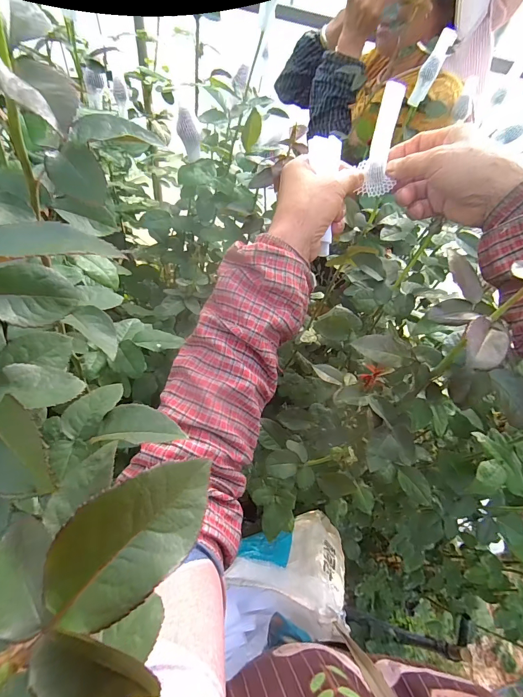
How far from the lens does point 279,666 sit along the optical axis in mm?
266

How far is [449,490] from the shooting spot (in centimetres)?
44.3

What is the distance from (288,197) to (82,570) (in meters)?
0.314

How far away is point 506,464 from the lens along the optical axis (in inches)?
16.99

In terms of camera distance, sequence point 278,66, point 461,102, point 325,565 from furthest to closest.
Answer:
point 278,66
point 461,102
point 325,565

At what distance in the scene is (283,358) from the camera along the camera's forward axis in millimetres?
656

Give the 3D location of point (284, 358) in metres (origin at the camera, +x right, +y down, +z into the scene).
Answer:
(0.045, 0.019, 0.656)

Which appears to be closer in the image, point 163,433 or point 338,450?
point 163,433

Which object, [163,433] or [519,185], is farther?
[519,185]

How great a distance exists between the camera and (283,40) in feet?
3.101

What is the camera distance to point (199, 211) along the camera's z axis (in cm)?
59.7

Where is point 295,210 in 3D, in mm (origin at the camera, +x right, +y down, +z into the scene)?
(31, -126, 312)

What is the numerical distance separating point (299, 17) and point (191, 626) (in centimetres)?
121.6

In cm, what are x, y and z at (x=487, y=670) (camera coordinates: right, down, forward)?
(73.1, 104.2, 110.4)

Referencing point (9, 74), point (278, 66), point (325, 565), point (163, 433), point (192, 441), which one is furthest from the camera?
point (278, 66)

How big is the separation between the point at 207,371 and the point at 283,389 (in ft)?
1.331

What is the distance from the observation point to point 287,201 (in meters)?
0.322

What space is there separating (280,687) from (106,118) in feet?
1.273

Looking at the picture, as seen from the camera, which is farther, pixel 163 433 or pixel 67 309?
pixel 163 433

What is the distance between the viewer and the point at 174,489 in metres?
0.110

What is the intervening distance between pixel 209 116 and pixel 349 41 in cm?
40.8

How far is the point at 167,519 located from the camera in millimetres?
107

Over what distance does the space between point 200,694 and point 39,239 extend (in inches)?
8.76
